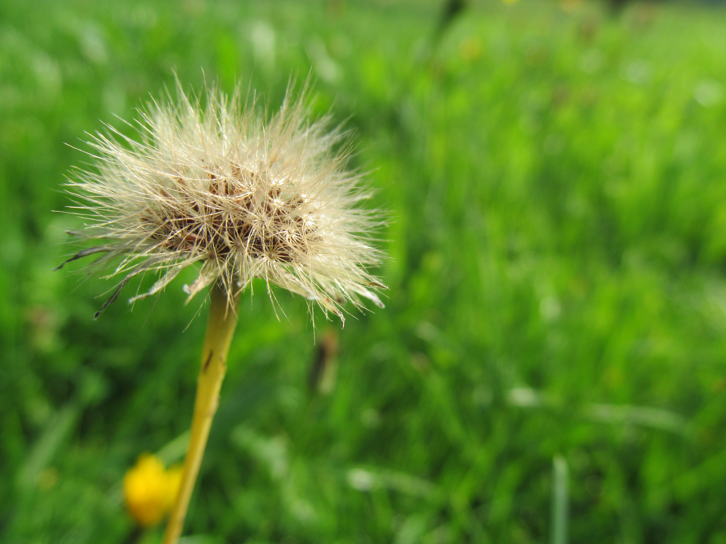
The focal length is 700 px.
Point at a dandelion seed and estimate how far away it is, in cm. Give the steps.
Position in the image: (231, 203)
Endpoints: (72, 181), (379, 225)
Span in pixels = sqrt((379 - 72)^2 + (225 - 181)^2) = 310 px
Physical span: about 3.4 cm
Depth = focal length * physical span / span in pixels = 700 * 3.4 / 310 = 7.7 cm
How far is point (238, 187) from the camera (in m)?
0.075
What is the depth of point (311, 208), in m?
0.078
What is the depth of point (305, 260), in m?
0.074
